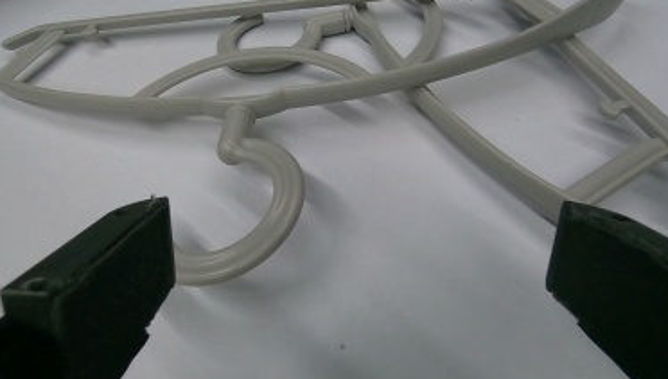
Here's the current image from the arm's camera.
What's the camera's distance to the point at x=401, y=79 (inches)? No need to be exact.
7in.
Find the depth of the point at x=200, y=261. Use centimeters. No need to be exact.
14cm.
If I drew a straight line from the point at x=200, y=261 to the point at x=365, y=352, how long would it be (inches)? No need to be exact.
3in.
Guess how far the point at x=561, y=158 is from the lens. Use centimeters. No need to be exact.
18cm.
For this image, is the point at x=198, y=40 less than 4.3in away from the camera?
No.
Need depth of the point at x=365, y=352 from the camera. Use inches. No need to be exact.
5in.
